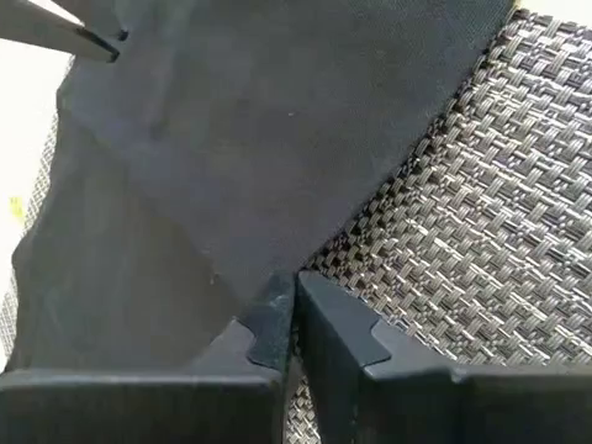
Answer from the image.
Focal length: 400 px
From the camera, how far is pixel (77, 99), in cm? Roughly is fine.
Roughly 25cm from the viewpoint.
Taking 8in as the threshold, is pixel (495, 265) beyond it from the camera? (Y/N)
N
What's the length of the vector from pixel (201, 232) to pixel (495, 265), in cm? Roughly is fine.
About 11cm.
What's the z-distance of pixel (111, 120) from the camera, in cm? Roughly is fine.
Approximately 22cm.
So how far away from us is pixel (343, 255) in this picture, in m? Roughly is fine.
That's 0.13m.
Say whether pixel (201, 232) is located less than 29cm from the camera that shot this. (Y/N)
Y
